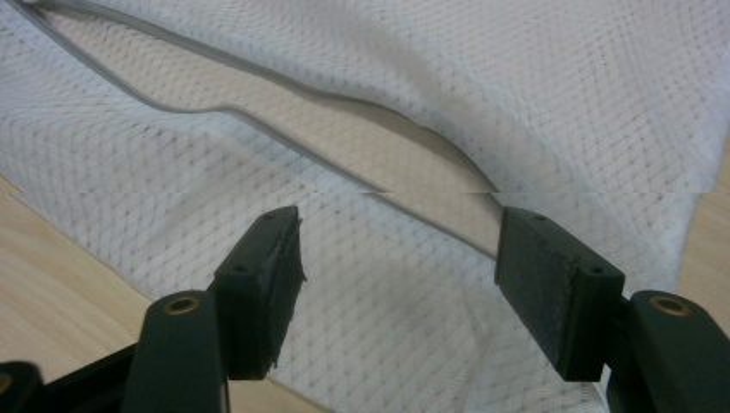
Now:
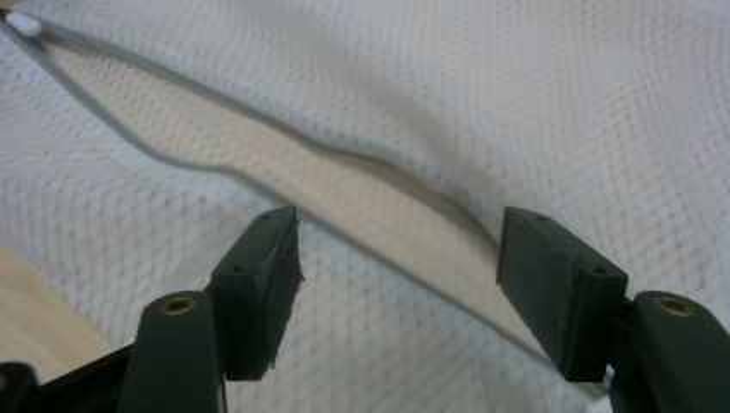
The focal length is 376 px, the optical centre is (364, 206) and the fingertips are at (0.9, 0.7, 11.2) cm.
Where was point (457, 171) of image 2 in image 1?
[441, 107]
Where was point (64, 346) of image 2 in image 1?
[79, 281]
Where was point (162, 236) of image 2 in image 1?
[171, 169]
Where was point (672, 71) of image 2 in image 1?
[645, 13]
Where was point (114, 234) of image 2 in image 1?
[127, 170]
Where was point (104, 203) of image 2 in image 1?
[115, 143]
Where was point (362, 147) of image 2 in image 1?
[352, 88]
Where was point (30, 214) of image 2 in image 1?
[46, 157]
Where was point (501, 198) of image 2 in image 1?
[485, 130]
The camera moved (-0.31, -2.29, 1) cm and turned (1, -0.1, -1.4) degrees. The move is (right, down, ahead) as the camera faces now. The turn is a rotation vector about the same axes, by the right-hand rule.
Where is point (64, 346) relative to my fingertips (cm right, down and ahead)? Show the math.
In image 1: (79, 281)
Lens distortion: small
With the camera's turn undone = (79, 281) rotated by (-1, 0.1, 1.4) degrees = (77, 281)
Shift in y = 281 - 346 = -65 px
Pixels from centre = 281 - 206 = 75 px
Depth = (focal length * move down - pixels from centre * move ahead) / shift = (376 * (-2.29) - 75 * 1) / (-65) = (-861.04 - 75) / (-65) = -936.04 / (-65) = 14.4 cm
Right of the camera: about -11.6 cm
Down from the camera: about 5.5 cm
From the fingertips = (right, down, depth) - fingertips = (-11.6, 5.5, 14.4) - (0.9, 0.7, 11.2) = (-12.5, 4.8, 3.2) cm
Would closing now pinch that exact spot? no
